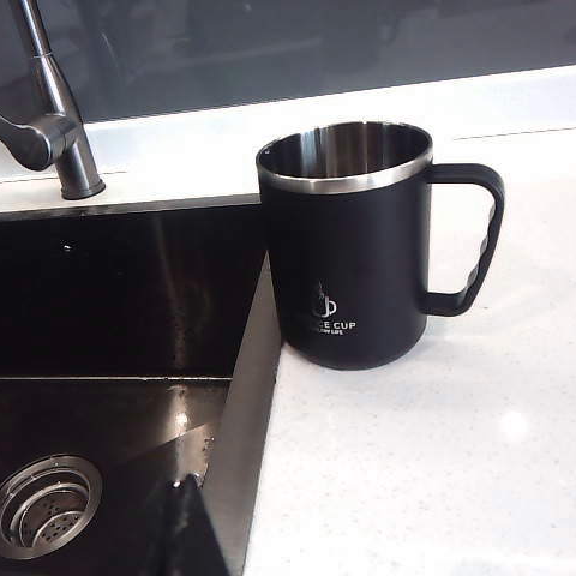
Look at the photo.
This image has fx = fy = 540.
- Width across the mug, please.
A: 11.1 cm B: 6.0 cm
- A
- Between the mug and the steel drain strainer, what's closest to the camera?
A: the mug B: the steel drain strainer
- A
